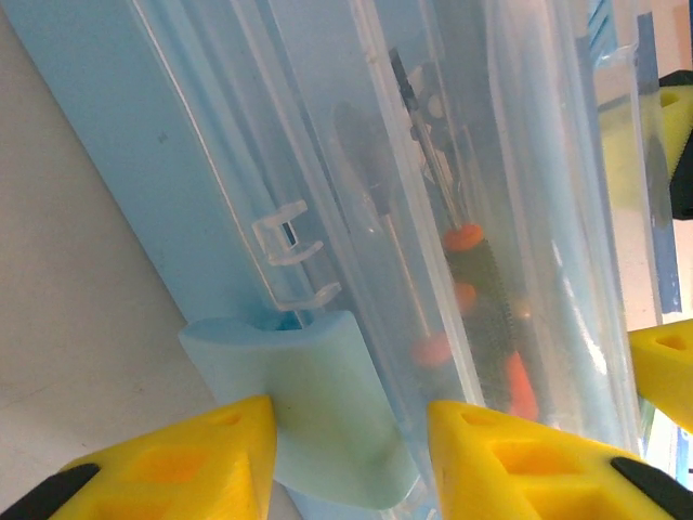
Find the depth of the spot at (x=253, y=430).
7.6 cm.
Which is nearer to the camera, would you say: the spot at (x=201, y=112) or the spot at (x=29, y=340)?
The spot at (x=201, y=112).
What's the distance to the spot at (x=114, y=264) from the camera position?
13.1 cm.
